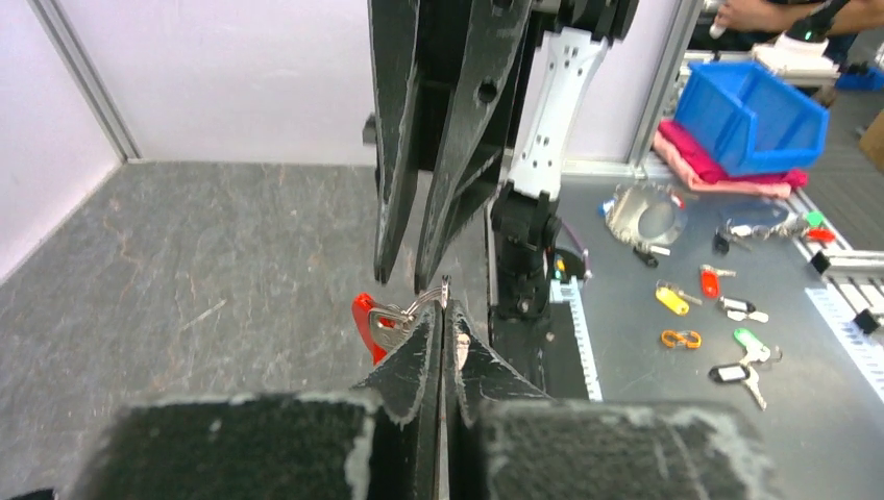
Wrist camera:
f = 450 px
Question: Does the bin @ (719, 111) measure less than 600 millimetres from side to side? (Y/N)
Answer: Y

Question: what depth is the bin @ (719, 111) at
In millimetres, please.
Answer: About 806 millimetres

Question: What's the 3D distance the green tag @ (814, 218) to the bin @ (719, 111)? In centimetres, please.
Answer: About 24.5 centimetres

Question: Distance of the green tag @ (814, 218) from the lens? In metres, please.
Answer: About 0.773 metres

